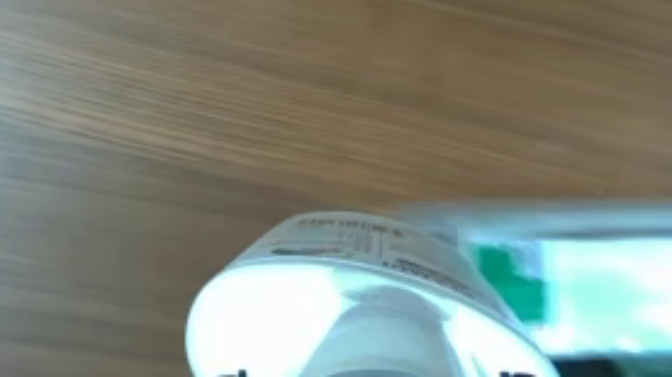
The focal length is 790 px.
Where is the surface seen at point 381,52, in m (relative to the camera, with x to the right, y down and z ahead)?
(0.022, -0.065, 0.373)

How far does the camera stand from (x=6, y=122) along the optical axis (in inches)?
13.58

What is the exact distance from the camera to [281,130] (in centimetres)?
36.1

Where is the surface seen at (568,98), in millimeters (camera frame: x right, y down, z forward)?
(116, -45, 384)

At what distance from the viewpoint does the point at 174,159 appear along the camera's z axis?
0.353 meters

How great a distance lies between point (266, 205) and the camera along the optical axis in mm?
356

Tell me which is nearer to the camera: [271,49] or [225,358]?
[225,358]

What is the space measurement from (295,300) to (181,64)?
0.827ft

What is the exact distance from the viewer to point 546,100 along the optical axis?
382mm

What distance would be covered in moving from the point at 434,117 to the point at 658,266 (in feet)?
0.396

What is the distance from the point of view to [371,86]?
1.215ft

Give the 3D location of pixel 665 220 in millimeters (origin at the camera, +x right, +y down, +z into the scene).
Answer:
(162, 15, 379)

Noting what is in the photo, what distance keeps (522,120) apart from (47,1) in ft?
0.741

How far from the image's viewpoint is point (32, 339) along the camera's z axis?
335 mm

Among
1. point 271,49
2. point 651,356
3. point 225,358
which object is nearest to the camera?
point 225,358

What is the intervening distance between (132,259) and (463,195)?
151 mm

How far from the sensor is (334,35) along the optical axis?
1.218ft

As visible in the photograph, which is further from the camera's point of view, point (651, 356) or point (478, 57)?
point (478, 57)

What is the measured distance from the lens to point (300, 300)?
0.127m

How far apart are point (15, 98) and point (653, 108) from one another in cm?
30.2

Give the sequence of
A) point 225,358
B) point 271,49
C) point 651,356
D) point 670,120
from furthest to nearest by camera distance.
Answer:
point 670,120, point 271,49, point 651,356, point 225,358

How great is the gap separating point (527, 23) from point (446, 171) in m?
0.088
